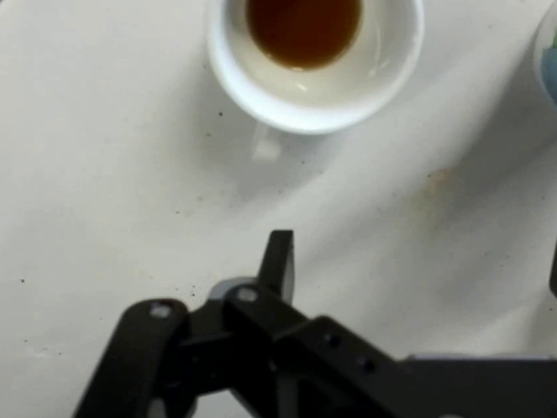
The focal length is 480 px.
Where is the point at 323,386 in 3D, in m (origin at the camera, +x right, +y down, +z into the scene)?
(0.008, 0.032, 0.087)

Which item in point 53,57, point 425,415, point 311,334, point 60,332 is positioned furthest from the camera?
point 60,332

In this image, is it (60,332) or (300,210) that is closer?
(300,210)

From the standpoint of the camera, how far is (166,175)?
0.216 m

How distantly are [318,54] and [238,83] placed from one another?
0.143 ft

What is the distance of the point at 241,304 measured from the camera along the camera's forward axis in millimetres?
113

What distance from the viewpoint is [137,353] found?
9.7cm

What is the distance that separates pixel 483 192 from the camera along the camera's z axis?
0.230m

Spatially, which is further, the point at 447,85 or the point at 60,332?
the point at 60,332

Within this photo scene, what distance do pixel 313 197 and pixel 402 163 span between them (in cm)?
4.4

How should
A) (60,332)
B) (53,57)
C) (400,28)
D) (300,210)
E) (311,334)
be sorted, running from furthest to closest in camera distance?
(60,332) → (300,210) → (53,57) → (400,28) → (311,334)

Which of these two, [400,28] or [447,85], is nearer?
[400,28]

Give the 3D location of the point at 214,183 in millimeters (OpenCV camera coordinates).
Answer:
(-28, -11, 219)

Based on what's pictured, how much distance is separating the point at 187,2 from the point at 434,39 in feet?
0.317

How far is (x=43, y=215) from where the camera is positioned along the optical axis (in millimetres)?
224

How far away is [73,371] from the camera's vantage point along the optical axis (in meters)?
0.277

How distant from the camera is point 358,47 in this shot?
173mm

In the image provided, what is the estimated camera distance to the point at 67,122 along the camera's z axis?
201 millimetres

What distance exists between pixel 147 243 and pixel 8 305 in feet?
0.249

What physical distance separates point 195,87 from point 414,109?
9.2 centimetres

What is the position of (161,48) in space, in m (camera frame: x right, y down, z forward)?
(-0.044, -0.061, 0.187)

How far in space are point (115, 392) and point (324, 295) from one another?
0.181 meters

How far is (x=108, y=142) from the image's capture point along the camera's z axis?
0.206 m
